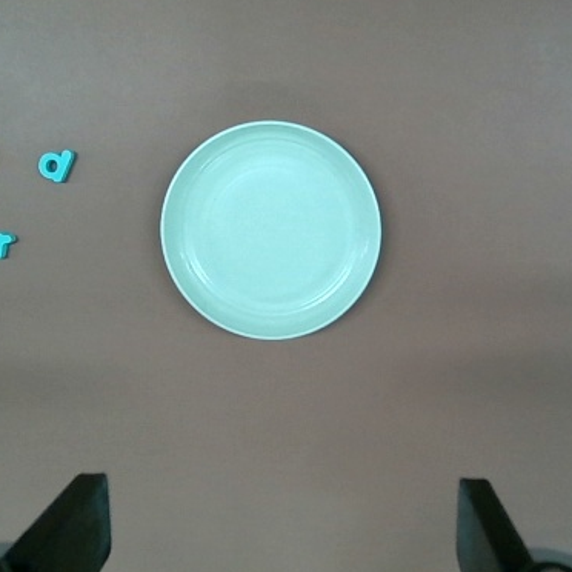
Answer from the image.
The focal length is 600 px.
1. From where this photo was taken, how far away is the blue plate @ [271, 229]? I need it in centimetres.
55.9
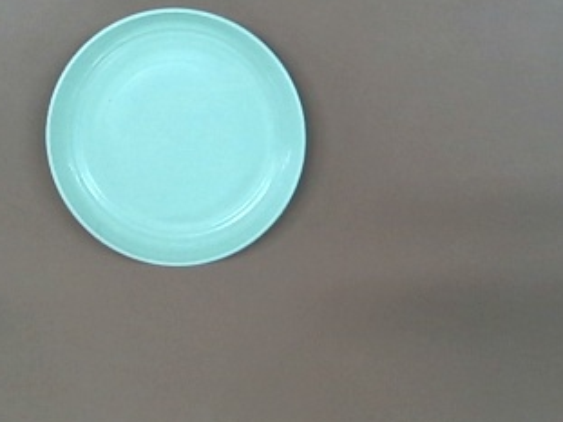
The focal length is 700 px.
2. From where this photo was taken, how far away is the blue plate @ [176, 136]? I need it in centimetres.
55.9
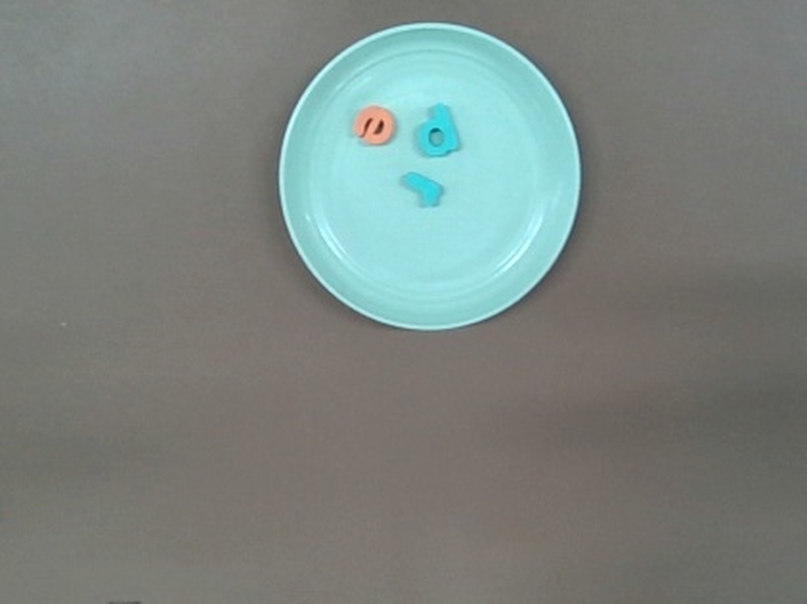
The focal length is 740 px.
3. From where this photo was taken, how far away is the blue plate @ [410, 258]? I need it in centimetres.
52.5
